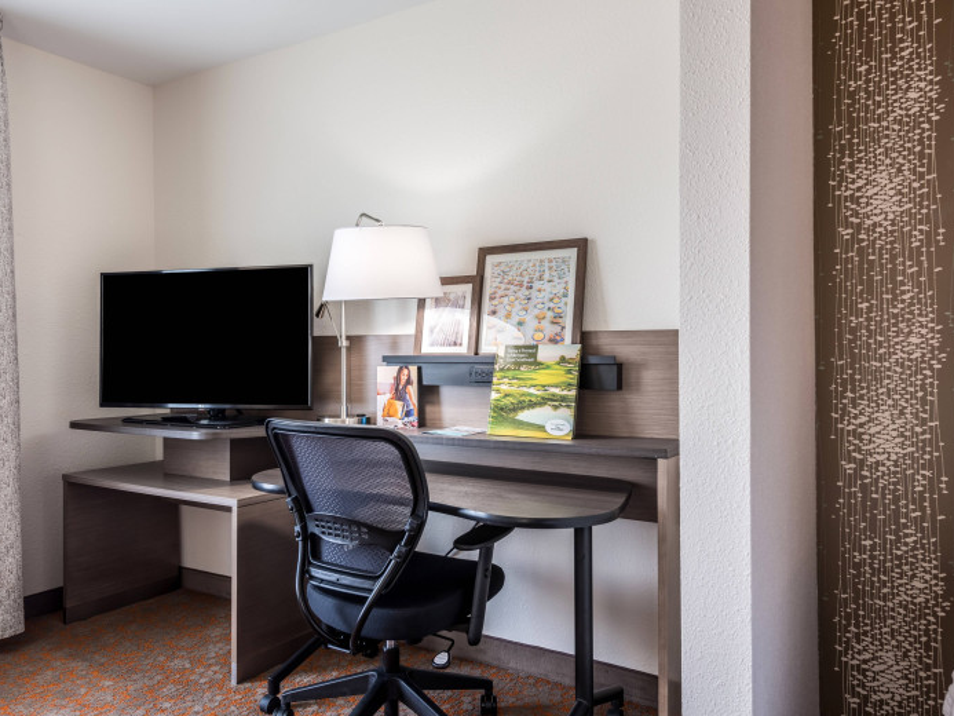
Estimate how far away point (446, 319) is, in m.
2.650
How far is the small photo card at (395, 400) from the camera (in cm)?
264.3
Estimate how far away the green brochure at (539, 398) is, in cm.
231.6
